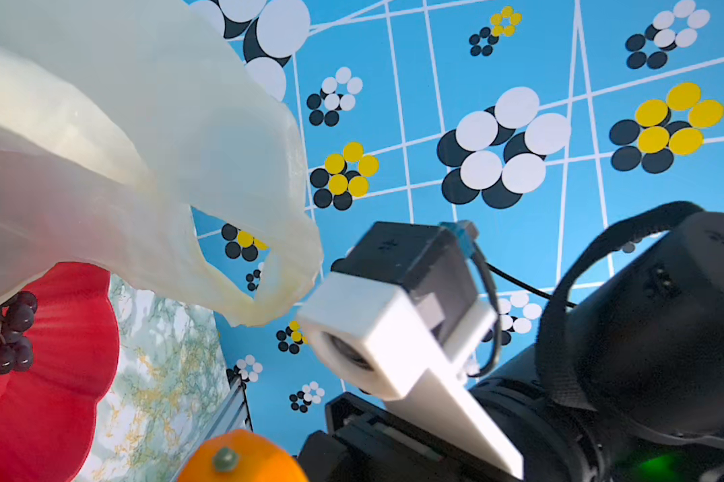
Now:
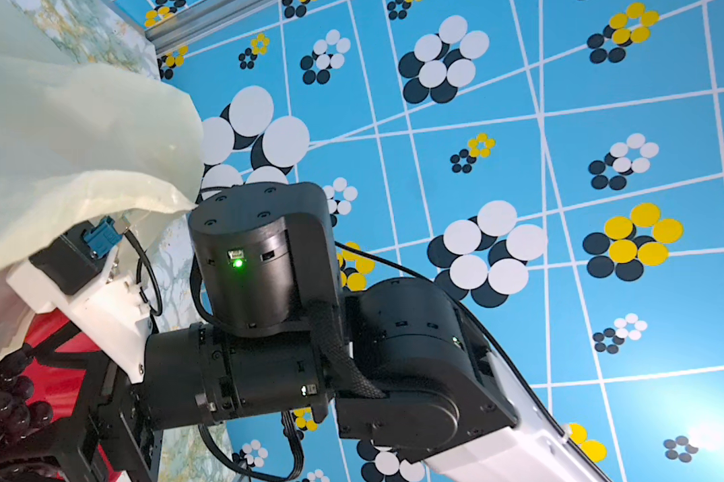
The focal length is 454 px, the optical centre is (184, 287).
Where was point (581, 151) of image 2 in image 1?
[619, 25]
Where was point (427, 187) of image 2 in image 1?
[441, 75]
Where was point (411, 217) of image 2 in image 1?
[422, 111]
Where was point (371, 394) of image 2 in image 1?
moved
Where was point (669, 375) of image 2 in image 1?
hidden
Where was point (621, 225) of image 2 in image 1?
[655, 109]
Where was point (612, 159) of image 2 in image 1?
[654, 31]
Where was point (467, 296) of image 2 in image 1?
[477, 197]
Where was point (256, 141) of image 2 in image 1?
[250, 27]
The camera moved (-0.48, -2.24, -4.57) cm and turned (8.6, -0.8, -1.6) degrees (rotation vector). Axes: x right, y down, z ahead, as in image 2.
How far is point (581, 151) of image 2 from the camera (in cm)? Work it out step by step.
Same point in image 1: (619, 25)
Lens distortion: small, but non-square pixels can throw off triangulation
Estimated depth ≈ 59.2 cm
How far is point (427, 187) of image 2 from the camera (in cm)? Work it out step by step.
Same point in image 1: (441, 75)
Lens distortion: small, but non-square pixels can throw off triangulation
Estimated depth ≈ 66.8 cm
